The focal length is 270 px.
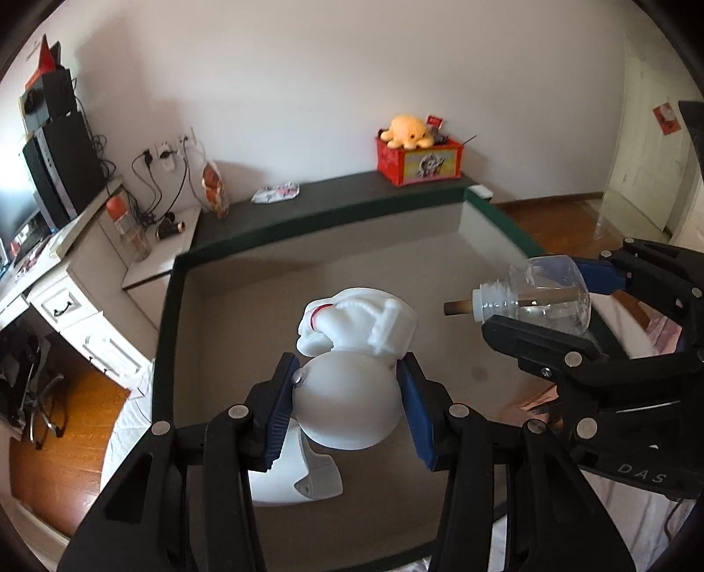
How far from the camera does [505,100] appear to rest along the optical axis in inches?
39.61

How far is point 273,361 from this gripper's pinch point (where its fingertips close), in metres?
0.078

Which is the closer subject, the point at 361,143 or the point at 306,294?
the point at 306,294

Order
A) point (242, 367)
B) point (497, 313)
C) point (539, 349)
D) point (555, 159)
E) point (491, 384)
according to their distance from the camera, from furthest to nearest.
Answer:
1. point (555, 159)
2. point (242, 367)
3. point (491, 384)
4. point (497, 313)
5. point (539, 349)

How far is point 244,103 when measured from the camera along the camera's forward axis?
79.2 cm

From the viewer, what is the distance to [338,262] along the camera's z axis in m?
0.253

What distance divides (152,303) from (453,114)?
1.543 m

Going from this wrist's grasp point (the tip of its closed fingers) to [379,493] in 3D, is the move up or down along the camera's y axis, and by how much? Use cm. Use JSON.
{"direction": "down", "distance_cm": 8.0}

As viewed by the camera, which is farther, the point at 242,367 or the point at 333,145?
the point at 333,145

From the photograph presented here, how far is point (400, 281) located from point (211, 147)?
1017 mm

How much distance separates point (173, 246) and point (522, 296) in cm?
100.7

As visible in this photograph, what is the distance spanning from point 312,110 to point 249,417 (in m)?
1.112

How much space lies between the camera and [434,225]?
0.851 ft

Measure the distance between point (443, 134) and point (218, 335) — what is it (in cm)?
133.3

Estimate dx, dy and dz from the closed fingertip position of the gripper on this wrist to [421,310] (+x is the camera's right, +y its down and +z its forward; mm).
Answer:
(60, -18, 79)

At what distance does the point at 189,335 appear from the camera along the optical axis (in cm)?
18.1

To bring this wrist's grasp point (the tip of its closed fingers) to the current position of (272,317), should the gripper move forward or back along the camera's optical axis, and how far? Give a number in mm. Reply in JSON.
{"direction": "forward", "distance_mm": 84}

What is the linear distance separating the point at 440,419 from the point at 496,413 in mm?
107

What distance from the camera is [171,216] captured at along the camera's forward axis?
922 mm

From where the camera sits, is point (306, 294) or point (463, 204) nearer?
point (306, 294)

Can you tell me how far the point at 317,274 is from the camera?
0.802 feet

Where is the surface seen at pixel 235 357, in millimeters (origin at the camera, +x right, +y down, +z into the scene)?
(-83, 51, 189)

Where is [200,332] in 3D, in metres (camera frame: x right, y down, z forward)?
(-0.119, 0.035, 0.199)

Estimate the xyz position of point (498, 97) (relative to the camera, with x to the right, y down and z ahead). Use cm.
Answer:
(80.6, -101.9, 99.0)

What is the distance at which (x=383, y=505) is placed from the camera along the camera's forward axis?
0.115 m

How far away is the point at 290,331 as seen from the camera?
20.5 centimetres

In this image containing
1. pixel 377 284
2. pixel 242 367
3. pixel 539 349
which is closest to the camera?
pixel 539 349
